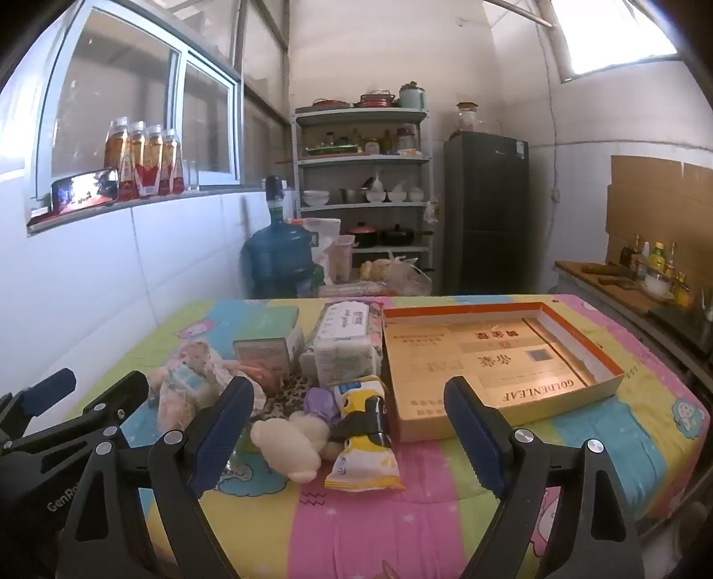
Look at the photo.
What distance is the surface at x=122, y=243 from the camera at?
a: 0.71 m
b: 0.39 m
b
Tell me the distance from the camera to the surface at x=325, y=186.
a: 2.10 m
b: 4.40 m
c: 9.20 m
a
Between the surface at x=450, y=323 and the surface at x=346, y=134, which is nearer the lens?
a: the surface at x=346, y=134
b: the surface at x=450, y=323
b
